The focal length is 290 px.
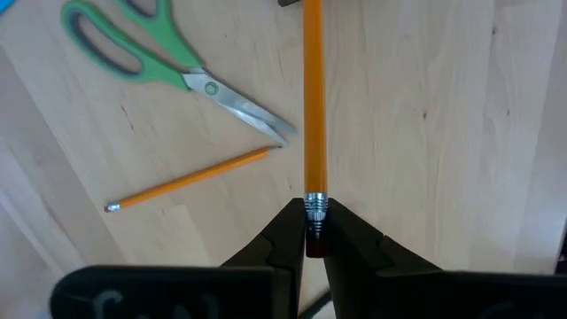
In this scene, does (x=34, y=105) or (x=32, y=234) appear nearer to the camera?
(x=34, y=105)

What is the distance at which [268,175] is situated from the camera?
0.271m

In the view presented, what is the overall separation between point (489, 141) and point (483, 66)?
68 millimetres

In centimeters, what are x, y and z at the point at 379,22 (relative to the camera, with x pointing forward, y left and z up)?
(21.4, -7.0, 10.5)

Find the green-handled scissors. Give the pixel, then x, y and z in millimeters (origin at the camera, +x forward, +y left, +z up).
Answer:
(167,68), at (223, 92, 73)

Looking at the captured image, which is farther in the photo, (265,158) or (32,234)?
(32,234)

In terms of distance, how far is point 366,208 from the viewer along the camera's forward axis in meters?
0.284

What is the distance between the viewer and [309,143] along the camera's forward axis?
94 mm

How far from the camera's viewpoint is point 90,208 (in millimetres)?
291

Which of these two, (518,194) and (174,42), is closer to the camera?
(174,42)

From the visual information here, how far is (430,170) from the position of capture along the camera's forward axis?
0.266m

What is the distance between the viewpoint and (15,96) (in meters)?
0.243

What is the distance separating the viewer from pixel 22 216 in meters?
0.297

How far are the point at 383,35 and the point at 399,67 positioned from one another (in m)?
0.028

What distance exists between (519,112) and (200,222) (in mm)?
310

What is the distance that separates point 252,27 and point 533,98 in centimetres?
23.8

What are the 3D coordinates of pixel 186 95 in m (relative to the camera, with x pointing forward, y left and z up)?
(0.240, 0.083, 0.056)

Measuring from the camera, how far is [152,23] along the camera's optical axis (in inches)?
8.25

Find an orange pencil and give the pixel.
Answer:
(314, 97)
